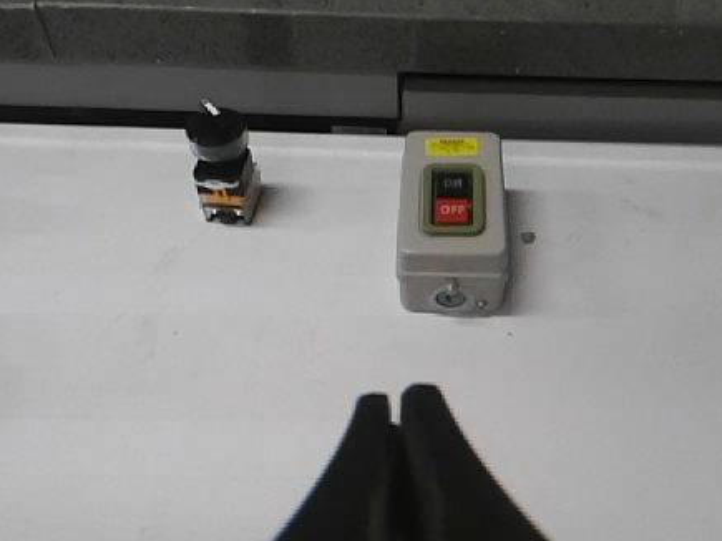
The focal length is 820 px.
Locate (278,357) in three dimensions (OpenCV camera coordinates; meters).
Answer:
(-0.044, 0.046, 0.438)

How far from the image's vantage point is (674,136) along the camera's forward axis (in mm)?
540

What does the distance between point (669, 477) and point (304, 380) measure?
0.598ft

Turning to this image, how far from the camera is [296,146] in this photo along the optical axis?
1.813 feet

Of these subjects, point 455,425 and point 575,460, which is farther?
point 575,460

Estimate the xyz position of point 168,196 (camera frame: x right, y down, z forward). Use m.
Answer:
(-0.123, -0.047, 0.526)

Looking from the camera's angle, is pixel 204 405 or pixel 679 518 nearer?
pixel 679 518

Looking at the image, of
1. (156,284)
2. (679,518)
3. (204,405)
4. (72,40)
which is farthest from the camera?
(72,40)

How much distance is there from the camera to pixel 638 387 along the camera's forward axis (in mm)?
414

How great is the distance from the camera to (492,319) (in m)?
0.447

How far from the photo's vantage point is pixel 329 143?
554 millimetres

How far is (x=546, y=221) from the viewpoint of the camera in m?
0.495

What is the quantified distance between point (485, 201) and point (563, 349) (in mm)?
88

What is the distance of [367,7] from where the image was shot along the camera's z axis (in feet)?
1.609

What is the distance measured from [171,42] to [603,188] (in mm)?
287

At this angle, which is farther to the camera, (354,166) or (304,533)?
(354,166)

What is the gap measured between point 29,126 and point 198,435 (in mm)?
291

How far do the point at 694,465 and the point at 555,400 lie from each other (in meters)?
0.069

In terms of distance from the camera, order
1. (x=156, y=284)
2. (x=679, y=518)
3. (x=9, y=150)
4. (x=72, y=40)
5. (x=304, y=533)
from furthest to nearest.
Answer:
(x=9, y=150) → (x=72, y=40) → (x=156, y=284) → (x=679, y=518) → (x=304, y=533)

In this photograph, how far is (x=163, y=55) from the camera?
0.521 meters

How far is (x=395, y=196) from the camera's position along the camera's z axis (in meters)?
0.516

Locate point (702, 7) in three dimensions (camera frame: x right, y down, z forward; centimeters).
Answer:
(20.3, -15.6, 47.5)

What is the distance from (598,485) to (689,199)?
21.1 centimetres
